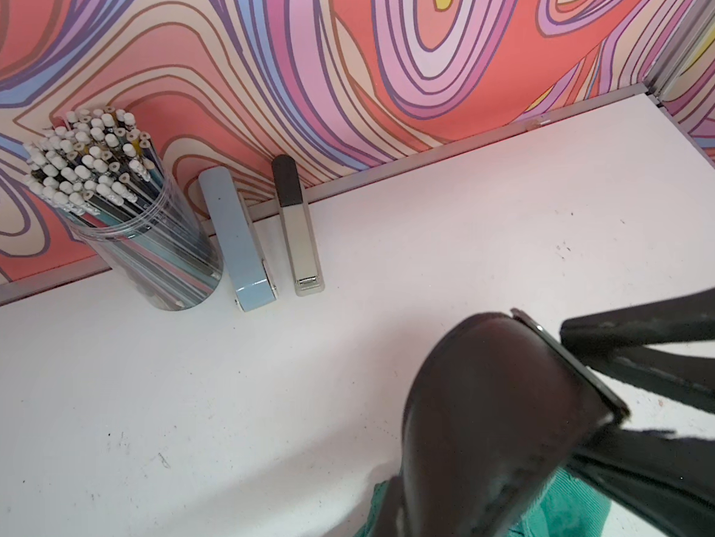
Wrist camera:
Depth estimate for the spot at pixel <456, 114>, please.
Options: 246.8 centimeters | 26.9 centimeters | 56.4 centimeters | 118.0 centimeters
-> 56.4 centimeters
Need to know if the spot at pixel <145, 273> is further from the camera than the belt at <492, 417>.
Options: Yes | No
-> Yes
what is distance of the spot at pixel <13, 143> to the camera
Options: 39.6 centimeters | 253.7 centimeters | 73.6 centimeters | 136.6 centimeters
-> 39.6 centimeters
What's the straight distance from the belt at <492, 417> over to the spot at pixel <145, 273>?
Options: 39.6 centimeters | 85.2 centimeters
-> 39.6 centimeters
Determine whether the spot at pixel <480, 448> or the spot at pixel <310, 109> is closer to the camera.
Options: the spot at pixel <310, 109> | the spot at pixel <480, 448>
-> the spot at pixel <480, 448>
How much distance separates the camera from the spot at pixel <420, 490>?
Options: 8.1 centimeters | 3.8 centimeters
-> 8.1 centimeters
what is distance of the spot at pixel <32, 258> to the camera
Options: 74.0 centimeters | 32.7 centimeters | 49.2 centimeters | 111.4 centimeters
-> 49.2 centimeters
